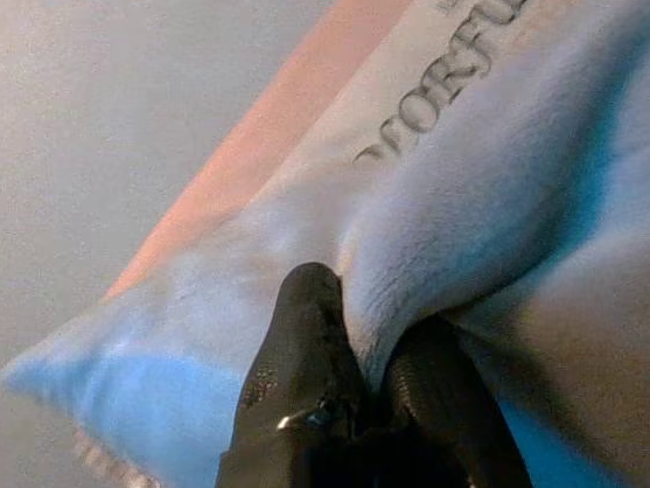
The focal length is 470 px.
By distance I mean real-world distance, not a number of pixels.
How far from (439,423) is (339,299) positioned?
0.071 feet

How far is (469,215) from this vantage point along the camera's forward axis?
7.2cm

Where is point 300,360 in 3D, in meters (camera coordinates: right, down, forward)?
(-0.003, 0.015, 0.063)

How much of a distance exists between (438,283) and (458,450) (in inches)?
0.86

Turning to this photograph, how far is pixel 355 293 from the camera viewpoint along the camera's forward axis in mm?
67

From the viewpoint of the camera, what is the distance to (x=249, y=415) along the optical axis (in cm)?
6.1

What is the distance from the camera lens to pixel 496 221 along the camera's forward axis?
0.073 metres

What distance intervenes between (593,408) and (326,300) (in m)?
0.042

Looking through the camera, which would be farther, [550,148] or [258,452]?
[550,148]

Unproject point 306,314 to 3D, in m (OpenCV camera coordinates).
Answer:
(-0.003, 0.011, 0.071)

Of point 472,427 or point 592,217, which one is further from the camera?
point 592,217

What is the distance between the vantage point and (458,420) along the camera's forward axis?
0.062m

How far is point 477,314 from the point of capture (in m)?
0.076

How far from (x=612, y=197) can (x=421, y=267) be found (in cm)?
4.3

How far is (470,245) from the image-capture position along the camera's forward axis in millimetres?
70

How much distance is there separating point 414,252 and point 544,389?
29mm

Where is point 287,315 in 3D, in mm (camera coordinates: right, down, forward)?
(-6, 11, 71)

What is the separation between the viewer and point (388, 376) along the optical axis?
66 mm

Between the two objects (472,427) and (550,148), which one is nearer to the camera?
(472,427)

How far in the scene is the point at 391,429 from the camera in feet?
0.216

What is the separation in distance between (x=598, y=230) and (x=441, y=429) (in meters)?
0.045
